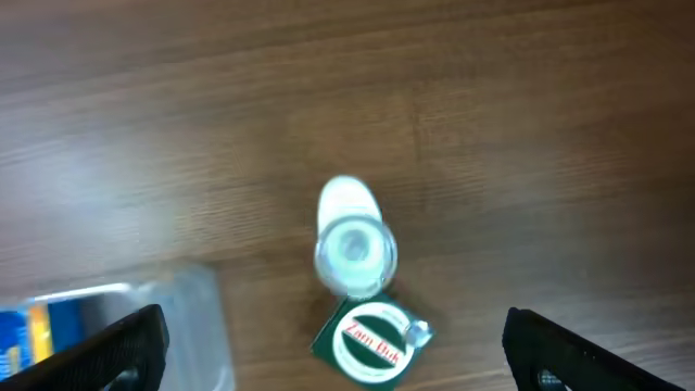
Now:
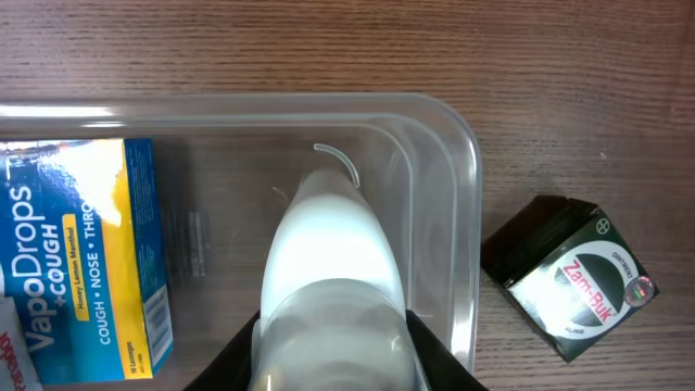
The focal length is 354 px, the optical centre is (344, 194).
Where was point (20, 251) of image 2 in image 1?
out of view
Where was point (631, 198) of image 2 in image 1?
[416, 261]
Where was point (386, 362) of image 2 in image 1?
moved
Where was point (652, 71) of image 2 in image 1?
[401, 169]
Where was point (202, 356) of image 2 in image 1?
out of view
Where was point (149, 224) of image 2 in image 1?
[63, 338]
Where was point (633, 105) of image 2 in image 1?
[396, 195]
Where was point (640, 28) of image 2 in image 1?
[382, 144]
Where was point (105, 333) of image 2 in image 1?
out of view
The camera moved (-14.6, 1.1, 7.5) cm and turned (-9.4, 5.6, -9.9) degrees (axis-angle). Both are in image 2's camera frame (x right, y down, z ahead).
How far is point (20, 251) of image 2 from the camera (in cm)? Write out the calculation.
In image 1: out of view, so can't triangulate
Estimated depth ~ 14.4 cm
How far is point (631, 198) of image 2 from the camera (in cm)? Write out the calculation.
In image 1: (416, 261)
Lens distortion: small
With the camera's turn undone = (416, 261) rotated by (9.4, -5.6, 9.9) degrees = (372, 210)
Shift in x = 372 - 631 = -259 px
Pixels from centre = 372 - 344 = 28 px
Depth = (focal length * move right - pixels from centre * move ahead) / shift = (354 * (-14.6) - 28 * 7.5) / (-259) = (-5168.4 - 210) / (-259) = -5378.4 / (-259) = 20.8 cm
